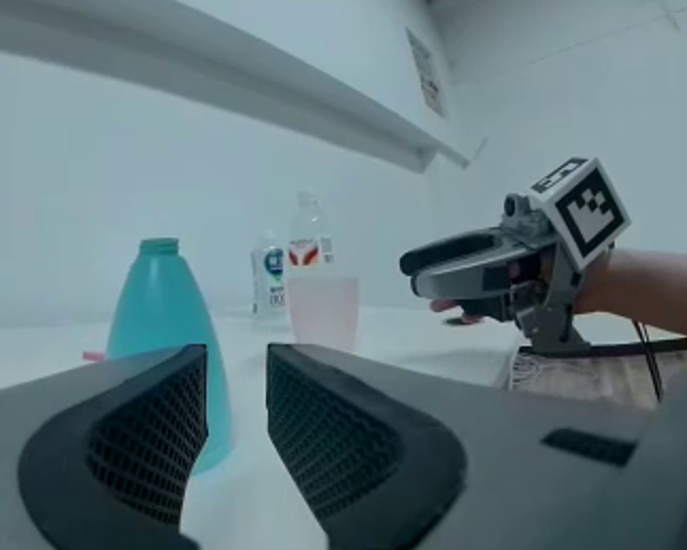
est. distance the container at pixel (154, 298) to the surface at (71, 113) (cm) = 62.0
greater camera distance (the surface at (317, 425), the surface at (254, 64)) = surface at (254, 64)
greater camera distance (the surface at (71, 113), the container at pixel (154, 298)) = surface at (71, 113)
distance from camera to the surface at (30, 143) (cm) = 38.6
closest between the surface at (200, 427) and the surface at (526, 181) = surface at (200, 427)
Distance (the surface at (254, 64), the surface at (317, 425)) (cm) = 100.5
the surface at (52, 71) camera distance (cm) = 38.9
